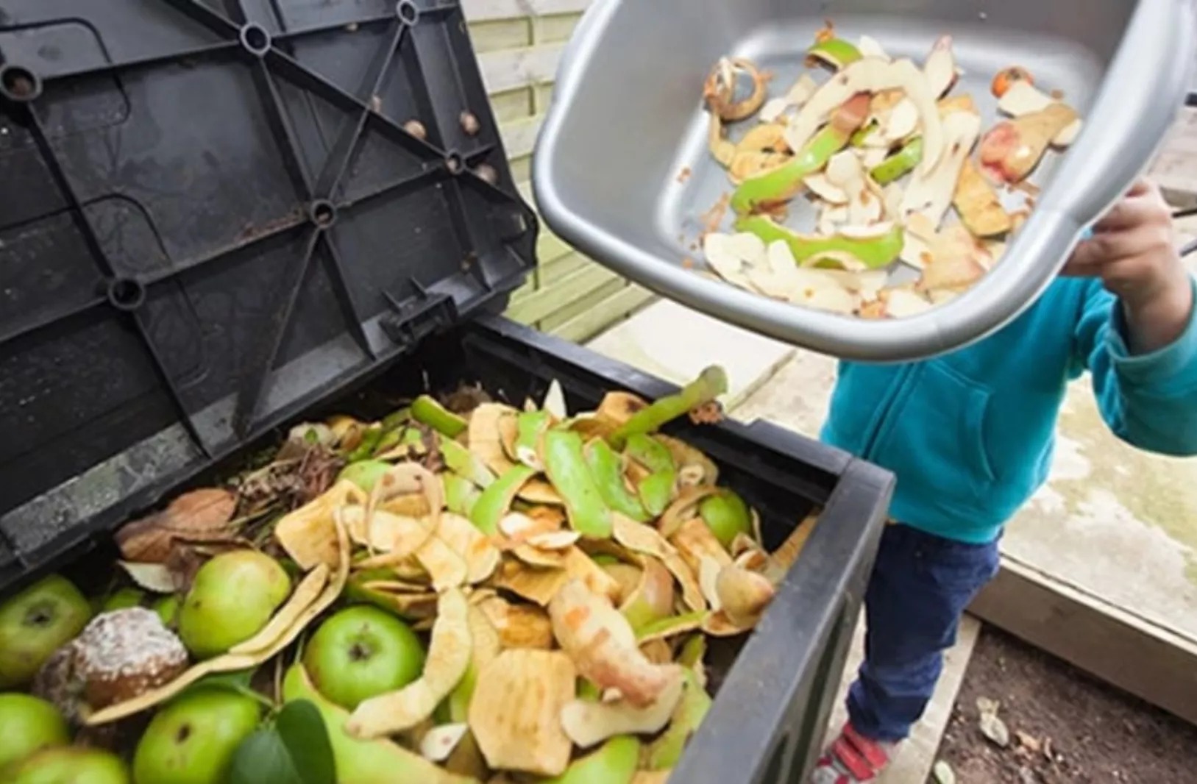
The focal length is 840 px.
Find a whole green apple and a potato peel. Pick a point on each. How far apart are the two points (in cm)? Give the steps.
Whole green apple: at (362, 655), depth ≈ 47.9 cm
Potato peel: at (237, 658), depth ≈ 46.5 cm
Gap across the image ≈ 6.5 cm
Depth gap = 47.9 − 46.5 = 1.4 cm
Total distance = √(gap across the image² + depth gap²) = √(6.5² + 1.4²) = 6.6 cm
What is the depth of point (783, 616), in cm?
45.8
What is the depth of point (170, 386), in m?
0.528
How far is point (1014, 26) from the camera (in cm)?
51.3
